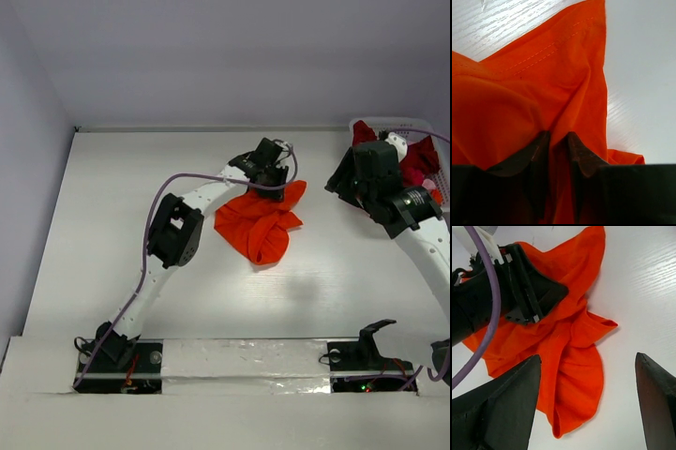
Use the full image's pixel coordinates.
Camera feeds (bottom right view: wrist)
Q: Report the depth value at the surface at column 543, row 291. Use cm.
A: 35.8 cm
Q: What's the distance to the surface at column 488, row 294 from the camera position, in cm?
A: 29.6 cm
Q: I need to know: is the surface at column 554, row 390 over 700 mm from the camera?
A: No
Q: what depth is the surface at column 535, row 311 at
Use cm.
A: 33.6 cm
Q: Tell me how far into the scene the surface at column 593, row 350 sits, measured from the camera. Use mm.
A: 408 mm
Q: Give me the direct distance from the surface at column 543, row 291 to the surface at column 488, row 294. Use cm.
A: 8.3 cm
